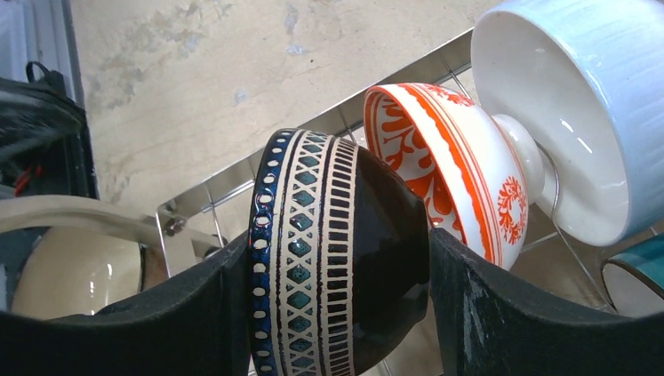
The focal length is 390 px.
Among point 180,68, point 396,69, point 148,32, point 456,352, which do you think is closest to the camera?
point 456,352

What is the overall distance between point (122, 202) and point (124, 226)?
0.584ft

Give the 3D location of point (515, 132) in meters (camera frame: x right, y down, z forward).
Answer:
(0.076, -0.023, 0.157)

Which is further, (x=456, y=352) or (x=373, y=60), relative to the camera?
(x=373, y=60)

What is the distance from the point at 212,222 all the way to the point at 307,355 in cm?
24.4

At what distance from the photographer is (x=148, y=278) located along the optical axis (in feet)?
1.00

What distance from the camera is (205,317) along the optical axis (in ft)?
0.28

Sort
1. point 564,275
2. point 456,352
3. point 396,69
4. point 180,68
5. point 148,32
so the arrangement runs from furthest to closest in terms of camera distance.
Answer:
1. point 148,32
2. point 180,68
3. point 396,69
4. point 564,275
5. point 456,352

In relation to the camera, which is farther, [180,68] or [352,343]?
[180,68]

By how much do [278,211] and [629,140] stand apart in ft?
0.37

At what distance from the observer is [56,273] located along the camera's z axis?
312 mm

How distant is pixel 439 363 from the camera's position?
237 mm

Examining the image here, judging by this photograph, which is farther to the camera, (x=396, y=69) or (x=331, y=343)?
(x=396, y=69)

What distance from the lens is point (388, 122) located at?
0.20 meters

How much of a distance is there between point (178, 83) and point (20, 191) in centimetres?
21.8

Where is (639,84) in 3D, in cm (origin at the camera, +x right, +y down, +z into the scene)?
(9.6, -3.2, 11.6)

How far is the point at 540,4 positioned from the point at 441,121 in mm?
56

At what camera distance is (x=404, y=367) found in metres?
0.24

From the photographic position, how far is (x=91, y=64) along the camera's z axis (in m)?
0.49

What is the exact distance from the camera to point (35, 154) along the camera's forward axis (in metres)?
0.44

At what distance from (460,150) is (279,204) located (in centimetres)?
6.4

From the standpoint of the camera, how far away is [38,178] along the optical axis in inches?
17.12

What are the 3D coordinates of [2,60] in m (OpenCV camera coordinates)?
(-0.477, -0.184, 0.580)
